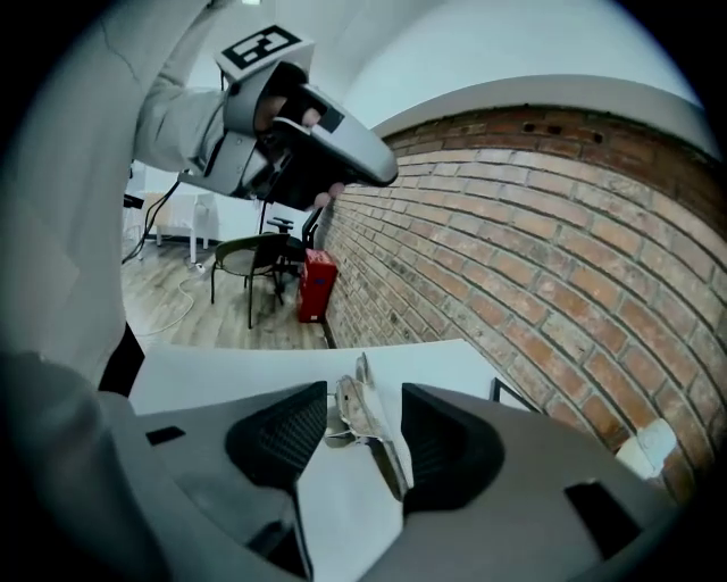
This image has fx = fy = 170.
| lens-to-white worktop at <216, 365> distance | 16.9 cm |
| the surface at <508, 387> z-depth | 26.2 cm |
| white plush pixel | not in this picture |
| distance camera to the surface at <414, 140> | 64.5 cm |
